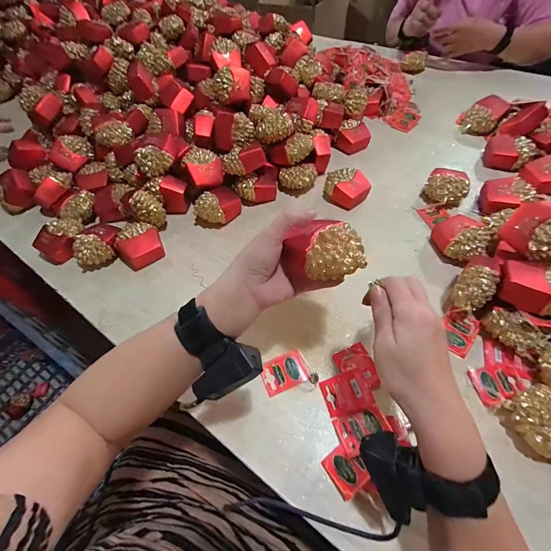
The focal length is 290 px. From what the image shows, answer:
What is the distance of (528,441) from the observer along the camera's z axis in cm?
32.3

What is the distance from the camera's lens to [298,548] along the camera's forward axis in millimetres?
425

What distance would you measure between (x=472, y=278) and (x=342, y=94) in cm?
50.4

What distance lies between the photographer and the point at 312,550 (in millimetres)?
429

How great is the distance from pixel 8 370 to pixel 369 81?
1621mm

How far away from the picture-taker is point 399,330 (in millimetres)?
249

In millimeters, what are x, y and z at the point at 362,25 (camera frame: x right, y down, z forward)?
(660, -1895, 2204)

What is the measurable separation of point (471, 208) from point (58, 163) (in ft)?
2.76

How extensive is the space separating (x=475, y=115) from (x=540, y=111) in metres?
0.11

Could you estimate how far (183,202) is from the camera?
1.869 ft

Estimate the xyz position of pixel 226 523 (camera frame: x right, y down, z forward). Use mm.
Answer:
(-71, 361, 422)

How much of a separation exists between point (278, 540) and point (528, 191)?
68.4 cm

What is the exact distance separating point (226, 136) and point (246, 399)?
50.3cm

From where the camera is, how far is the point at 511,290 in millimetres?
371

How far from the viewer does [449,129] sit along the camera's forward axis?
0.68 metres

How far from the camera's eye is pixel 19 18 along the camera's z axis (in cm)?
90.2

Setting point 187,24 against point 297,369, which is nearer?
point 297,369

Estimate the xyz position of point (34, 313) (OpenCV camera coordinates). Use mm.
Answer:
(-943, 150, 1137)

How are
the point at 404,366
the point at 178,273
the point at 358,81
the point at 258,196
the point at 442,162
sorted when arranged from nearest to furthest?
the point at 404,366 < the point at 178,273 < the point at 258,196 < the point at 442,162 < the point at 358,81

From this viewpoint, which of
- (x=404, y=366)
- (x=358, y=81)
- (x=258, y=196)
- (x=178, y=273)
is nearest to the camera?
(x=404, y=366)

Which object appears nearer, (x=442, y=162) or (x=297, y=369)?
(x=297, y=369)

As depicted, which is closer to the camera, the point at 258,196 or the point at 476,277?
the point at 476,277

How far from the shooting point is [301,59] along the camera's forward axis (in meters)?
0.71
